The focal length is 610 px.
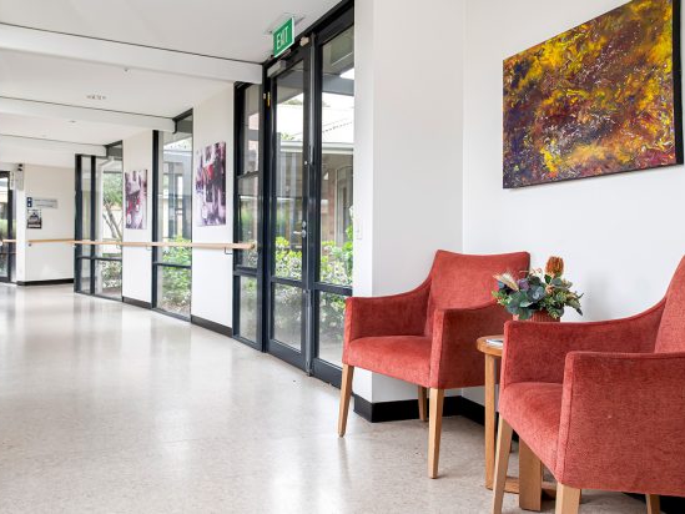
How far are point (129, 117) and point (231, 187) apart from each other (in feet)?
7.70

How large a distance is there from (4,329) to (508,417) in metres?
6.28

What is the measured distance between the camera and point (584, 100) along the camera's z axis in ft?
9.40

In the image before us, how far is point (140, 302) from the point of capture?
29.6ft

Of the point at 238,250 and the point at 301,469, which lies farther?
the point at 238,250

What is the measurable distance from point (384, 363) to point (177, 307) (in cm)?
557

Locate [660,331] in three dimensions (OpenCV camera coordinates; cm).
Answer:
(117, 27, 228)

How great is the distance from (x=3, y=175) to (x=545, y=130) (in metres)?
13.0

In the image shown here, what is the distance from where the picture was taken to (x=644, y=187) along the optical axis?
2.61 m

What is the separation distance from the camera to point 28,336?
6294 millimetres

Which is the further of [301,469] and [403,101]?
[403,101]

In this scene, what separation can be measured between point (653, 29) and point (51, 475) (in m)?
3.16

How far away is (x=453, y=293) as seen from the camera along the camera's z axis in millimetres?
3391

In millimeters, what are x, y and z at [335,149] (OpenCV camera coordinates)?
(-57, -788, 4431)

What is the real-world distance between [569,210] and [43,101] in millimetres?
6409

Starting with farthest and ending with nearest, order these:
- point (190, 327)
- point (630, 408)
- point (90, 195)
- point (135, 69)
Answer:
point (90, 195) → point (190, 327) → point (135, 69) → point (630, 408)

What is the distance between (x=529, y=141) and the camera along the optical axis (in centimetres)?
322

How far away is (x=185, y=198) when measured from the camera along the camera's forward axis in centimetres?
790

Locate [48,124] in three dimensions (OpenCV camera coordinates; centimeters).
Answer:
(-418, -189, 846)

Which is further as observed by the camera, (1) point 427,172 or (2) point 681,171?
(1) point 427,172

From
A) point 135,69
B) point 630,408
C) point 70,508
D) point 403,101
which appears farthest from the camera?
point 135,69

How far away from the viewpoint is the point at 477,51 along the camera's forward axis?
12.2 feet

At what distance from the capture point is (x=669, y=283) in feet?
7.90
